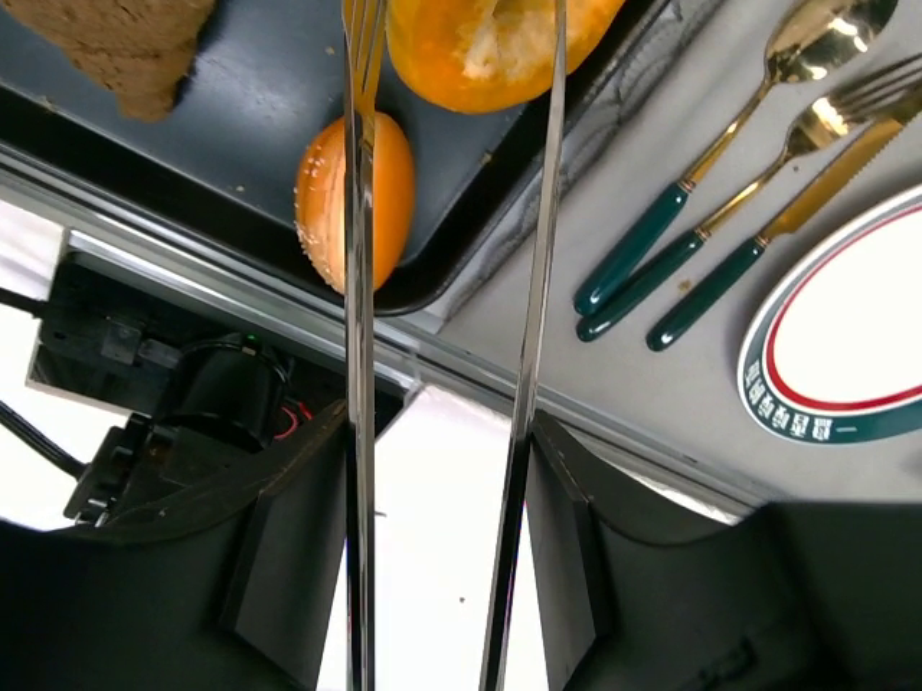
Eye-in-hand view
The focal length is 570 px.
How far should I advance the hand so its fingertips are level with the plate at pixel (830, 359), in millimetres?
Around 137 millimetres
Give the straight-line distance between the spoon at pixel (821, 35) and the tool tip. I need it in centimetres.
Around 22 centimetres
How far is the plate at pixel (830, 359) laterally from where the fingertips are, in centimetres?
Right 23 centimetres
